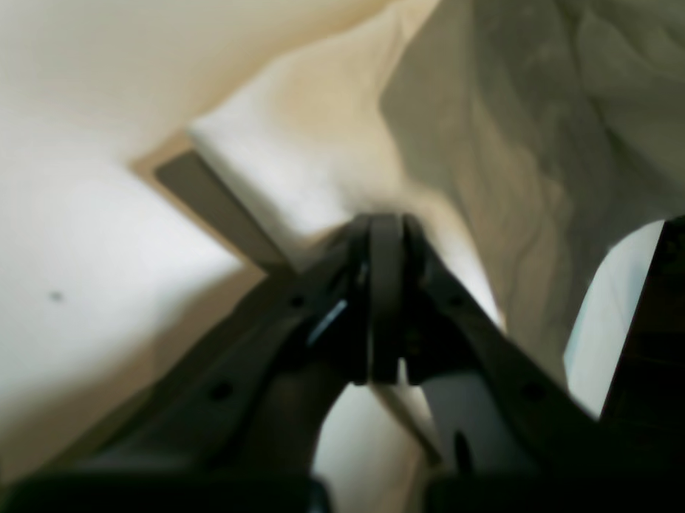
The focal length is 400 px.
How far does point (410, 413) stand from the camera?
14.1 centimetres

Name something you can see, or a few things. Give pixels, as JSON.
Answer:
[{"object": "T-shirt", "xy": [567, 139]}]

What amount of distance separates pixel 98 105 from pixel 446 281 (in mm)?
88

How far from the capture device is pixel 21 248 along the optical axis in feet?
0.285

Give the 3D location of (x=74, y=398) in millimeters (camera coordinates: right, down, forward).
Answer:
(-56, 30, 90)

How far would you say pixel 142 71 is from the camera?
10.1 cm

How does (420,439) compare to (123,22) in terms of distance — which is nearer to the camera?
(123,22)

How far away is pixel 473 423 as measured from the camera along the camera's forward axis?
0.225ft

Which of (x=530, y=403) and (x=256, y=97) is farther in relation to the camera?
(x=256, y=97)

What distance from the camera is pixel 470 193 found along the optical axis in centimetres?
15.5

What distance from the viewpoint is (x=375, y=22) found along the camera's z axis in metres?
0.134

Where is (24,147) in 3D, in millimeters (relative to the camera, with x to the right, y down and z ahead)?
(-64, -22, 88)

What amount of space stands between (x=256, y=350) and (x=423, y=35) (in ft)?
0.422

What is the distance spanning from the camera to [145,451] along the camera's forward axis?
0.178ft

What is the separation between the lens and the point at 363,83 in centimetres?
12.8

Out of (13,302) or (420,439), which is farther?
(420,439)

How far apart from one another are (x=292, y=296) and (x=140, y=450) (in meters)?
0.041

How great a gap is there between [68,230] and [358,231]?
6.6 cm
